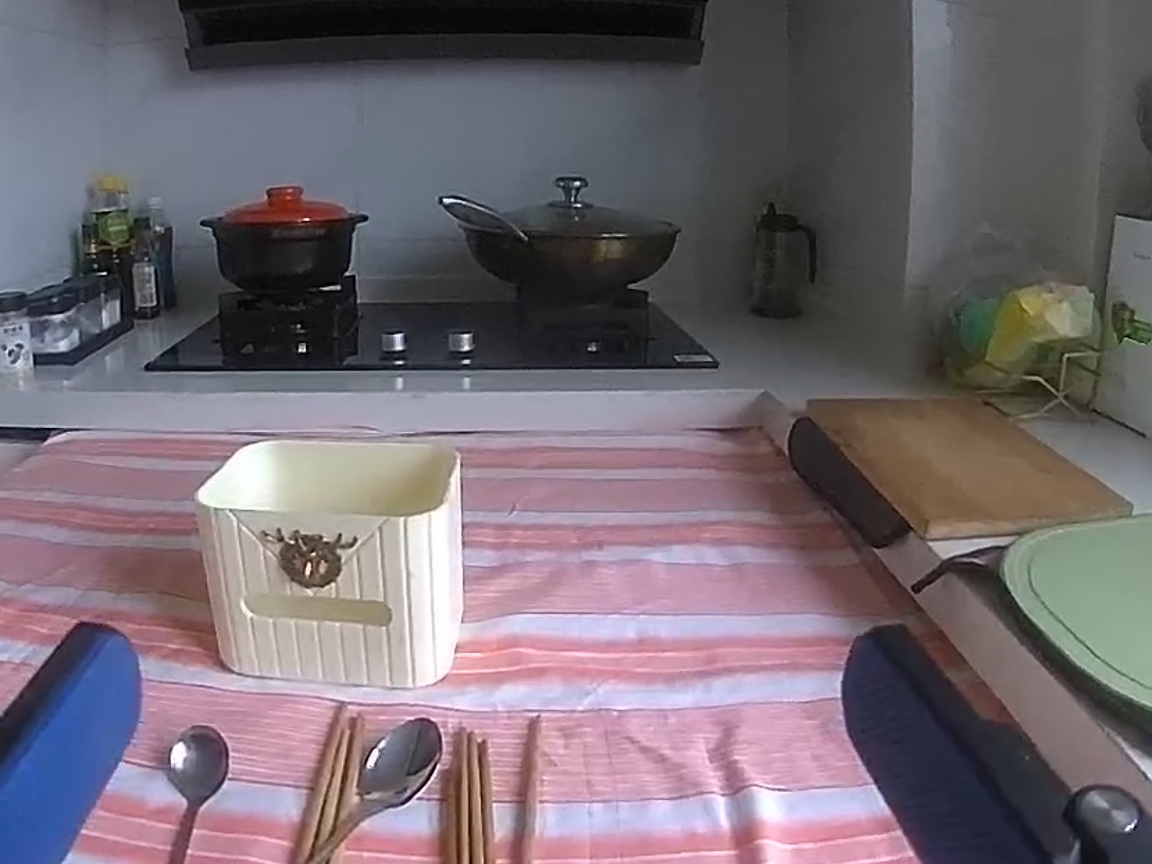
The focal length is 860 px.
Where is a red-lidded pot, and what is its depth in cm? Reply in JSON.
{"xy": [275, 245], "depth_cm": 118.2}
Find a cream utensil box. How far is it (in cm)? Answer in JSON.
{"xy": [330, 545], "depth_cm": 50.0}
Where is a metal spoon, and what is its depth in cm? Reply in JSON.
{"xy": [399, 764], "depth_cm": 43.5}
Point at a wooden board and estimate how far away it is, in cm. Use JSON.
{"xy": [955, 464], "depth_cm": 67.3}
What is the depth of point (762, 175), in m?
1.488
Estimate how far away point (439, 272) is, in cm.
153.1
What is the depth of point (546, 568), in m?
0.681
